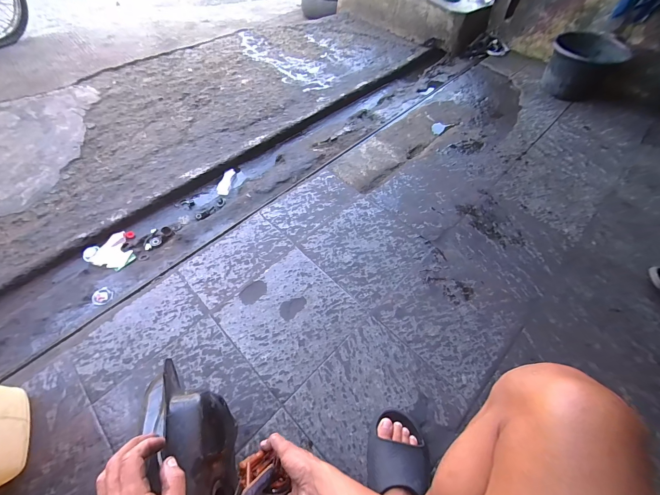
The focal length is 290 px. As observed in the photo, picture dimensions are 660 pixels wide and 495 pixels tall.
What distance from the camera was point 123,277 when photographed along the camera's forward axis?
2.714 ft

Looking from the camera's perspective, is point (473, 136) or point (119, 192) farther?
point (473, 136)

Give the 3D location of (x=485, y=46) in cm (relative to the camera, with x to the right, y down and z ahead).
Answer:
(81.7, -105.4, 150.8)

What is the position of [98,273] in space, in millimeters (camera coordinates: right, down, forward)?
(-677, 76, 839)

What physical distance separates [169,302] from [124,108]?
3.603 ft

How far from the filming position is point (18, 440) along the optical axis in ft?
1.792

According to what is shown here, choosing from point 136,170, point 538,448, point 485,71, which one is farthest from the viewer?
point 485,71

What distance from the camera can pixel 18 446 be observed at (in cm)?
54.3

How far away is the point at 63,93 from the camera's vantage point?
132.2cm

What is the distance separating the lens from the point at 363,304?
2.473 feet

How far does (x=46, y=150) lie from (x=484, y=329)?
1638 mm

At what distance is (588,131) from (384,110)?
81.5 centimetres

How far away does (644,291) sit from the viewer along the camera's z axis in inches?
29.22

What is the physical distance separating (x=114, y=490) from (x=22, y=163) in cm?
131.3

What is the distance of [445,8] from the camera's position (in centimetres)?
144.9

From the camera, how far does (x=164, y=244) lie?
2.987ft

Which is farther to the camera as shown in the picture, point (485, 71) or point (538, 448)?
point (485, 71)

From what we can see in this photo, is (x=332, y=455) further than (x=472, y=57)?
No

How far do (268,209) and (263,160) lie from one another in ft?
1.076

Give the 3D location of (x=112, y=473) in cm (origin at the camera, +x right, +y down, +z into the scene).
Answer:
(-24.5, 25.5, 32.2)

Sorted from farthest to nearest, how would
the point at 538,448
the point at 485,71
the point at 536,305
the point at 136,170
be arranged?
the point at 485,71, the point at 136,170, the point at 536,305, the point at 538,448

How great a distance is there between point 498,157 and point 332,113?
0.739 metres

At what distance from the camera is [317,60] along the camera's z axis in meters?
1.573
